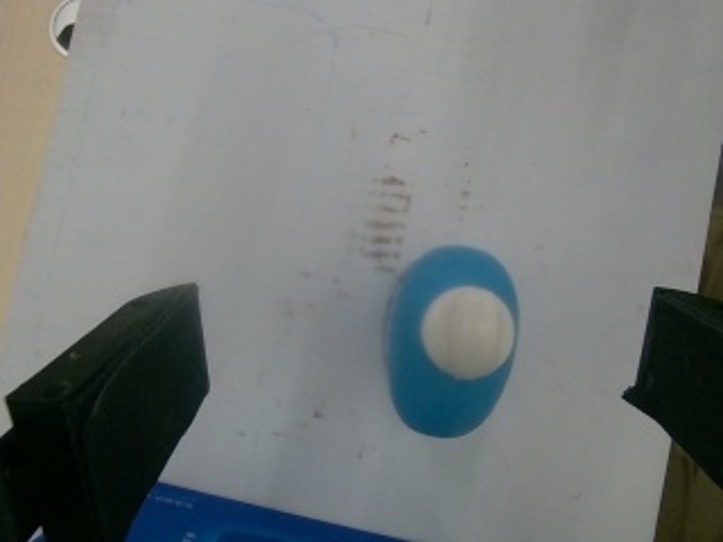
Query: How far away from the viewer does the bottle at pixel (450, 391) sit?
Result: ~18.6cm
Query: Could you estimate how far the spot at (285, 136) is from the camera?
Result: ~37.3cm
Query: Can you estimate how far the bottle at pixel (450, 391) is from the spot at (480, 357)?
Result: ~2.4cm
Query: Compared with the spot at (236, 202), is the spot at (480, 357) farther from the camera? (Y/N)
Result: N
Query: If I drew a straight line from the spot at (285, 136) to the spot at (236, 202), how long would it be?
Result: ~6.2cm
